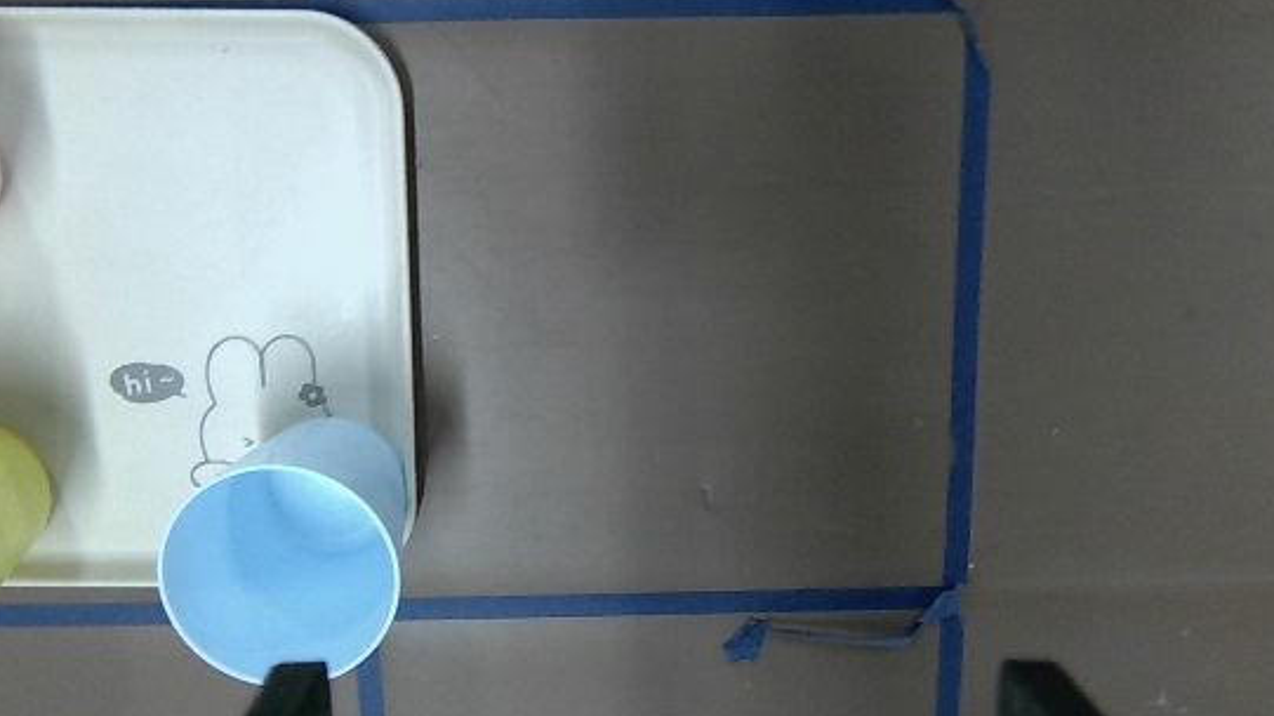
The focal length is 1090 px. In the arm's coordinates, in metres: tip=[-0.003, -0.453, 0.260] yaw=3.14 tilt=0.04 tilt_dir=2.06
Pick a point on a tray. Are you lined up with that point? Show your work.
Tray: pixel (184, 283)
Where the gripper would land: (614, 338)
Error right in the picture ≈ -0.162 m
Error up in the picture ≈ 0.026 m
Picture right, in the arm's axes = (cos(yaw), sin(yaw)) = (cos(3.14), sin(3.14)) = (-1.000, 0.002)
Picture up, in the arm's axes = (-sin(yaw), cos(yaw)) = (-0.002, -1.000)
Move = error right × picture right + error up × picture up = -0.162 × (-1.000, 0.002) + 0.026 × (-0.002, -1.000) = (0.162, -0.026) m
New position = tip + move = (-0.003, -0.453) + (0.162, -0.026) = (0.159, -0.479) m
Length of the move = √(0.162² + (-0.026)²) = 0.164 m
Lined up (within 0.02 m)? 0.164 ≥ 0.02, so no
